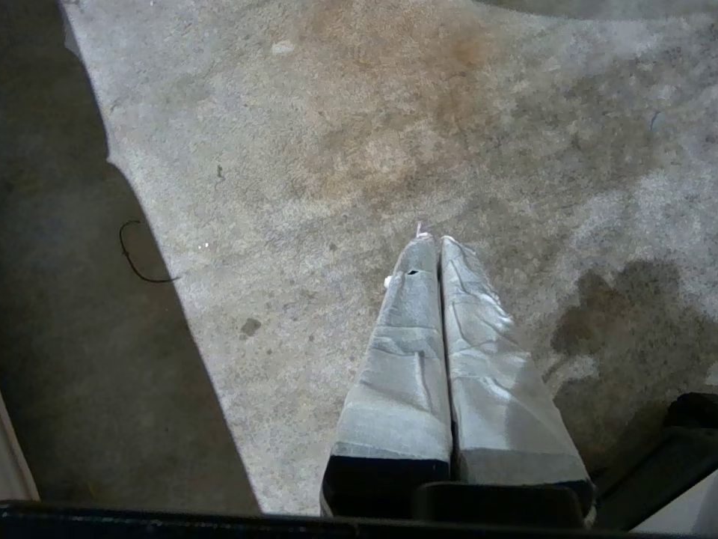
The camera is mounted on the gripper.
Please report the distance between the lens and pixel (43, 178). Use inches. Maybe 24.5 inches.
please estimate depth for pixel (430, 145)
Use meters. Its depth is about 0.580 meters.
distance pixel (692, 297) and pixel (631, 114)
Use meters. Just about 0.229 meters.
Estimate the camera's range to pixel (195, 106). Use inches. 24.0 inches from the camera.
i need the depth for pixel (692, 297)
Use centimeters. Maybe 54.4 centimeters.
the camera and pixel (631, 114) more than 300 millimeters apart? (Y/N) Y
